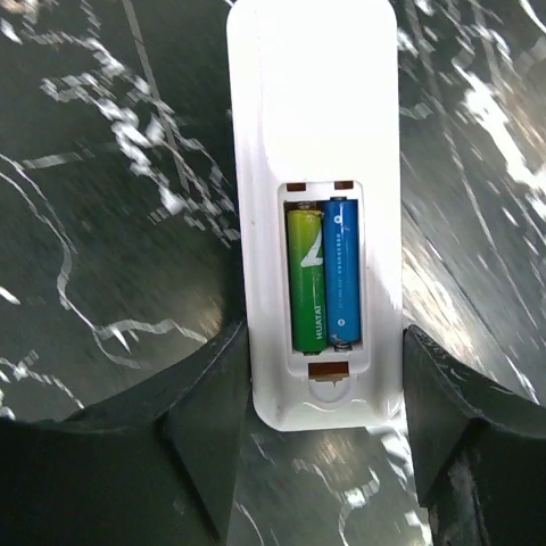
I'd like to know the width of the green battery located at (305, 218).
0.011 m

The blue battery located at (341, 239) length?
0.045 m

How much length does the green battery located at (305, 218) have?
0.045 m

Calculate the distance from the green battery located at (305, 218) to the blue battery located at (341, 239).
0.012 m

